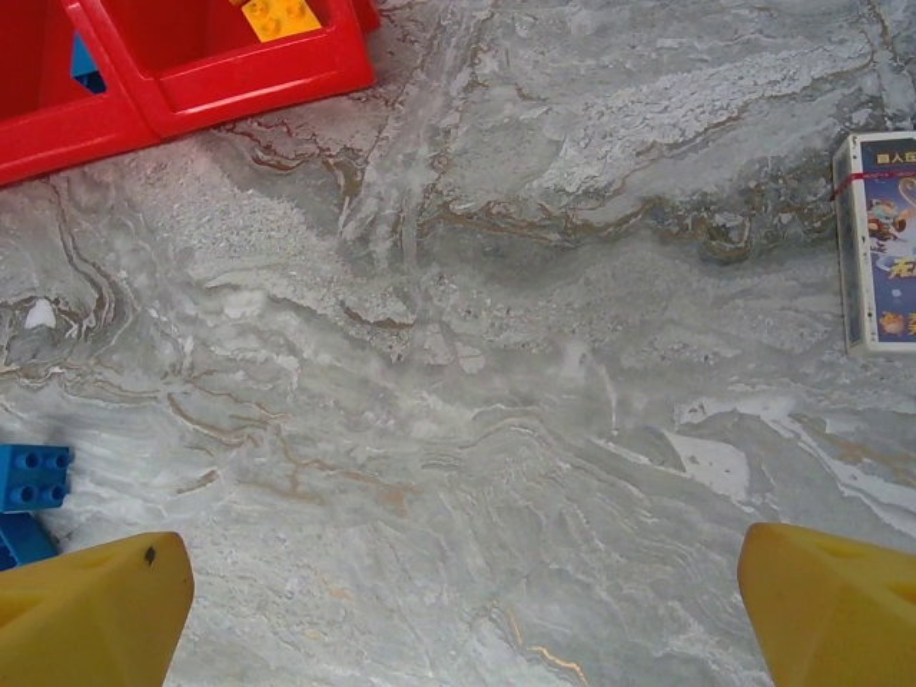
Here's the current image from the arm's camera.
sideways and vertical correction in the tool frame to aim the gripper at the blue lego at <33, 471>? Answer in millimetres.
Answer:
In the gripper's own frame, pointing the fingers straight at the blue lego at <33, 471> calls for a shift of 212 millimetres left and 102 millimetres down.
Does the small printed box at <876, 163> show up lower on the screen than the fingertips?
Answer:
No.
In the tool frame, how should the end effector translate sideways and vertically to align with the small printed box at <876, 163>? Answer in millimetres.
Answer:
The sideways and vertical offset from the gripper's axis to the small printed box at <876, 163> is 163 millimetres right and 43 millimetres up.
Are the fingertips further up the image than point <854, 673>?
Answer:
Yes.
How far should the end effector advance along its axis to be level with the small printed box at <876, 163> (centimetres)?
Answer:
Close to 15.7 centimetres.
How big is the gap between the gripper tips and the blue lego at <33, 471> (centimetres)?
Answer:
It's 28.0 centimetres.
